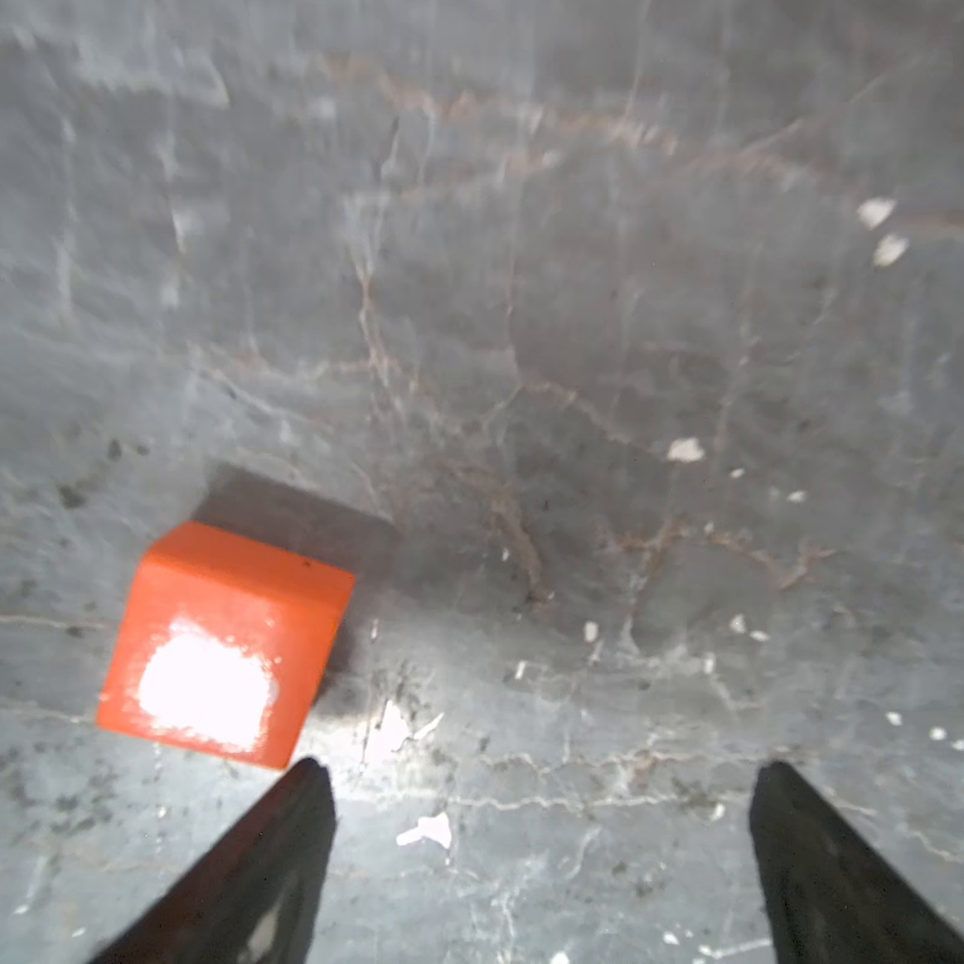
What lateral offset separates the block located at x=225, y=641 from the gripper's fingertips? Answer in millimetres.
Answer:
Left 50 mm.
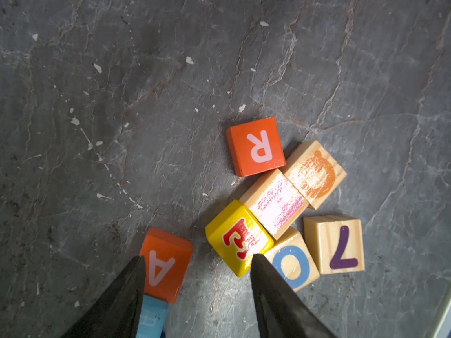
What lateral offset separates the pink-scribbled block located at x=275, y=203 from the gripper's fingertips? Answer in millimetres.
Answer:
Right 46 mm.
